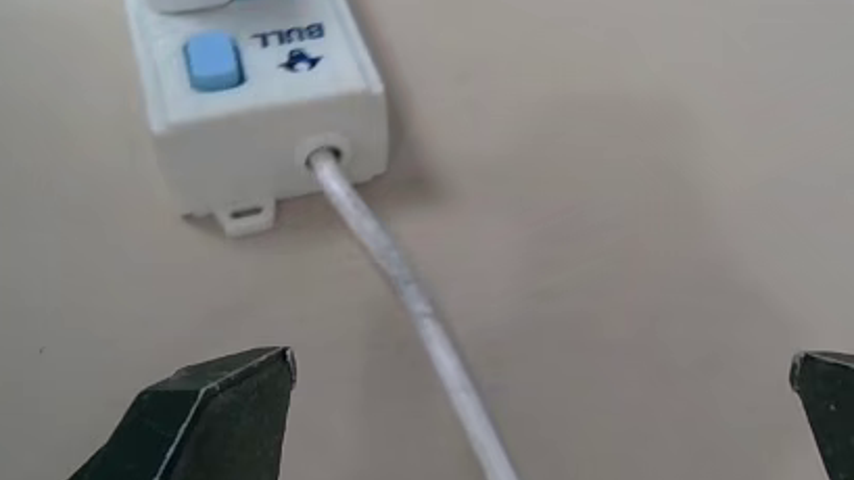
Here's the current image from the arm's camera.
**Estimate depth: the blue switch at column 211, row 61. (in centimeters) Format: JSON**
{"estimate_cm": 20}

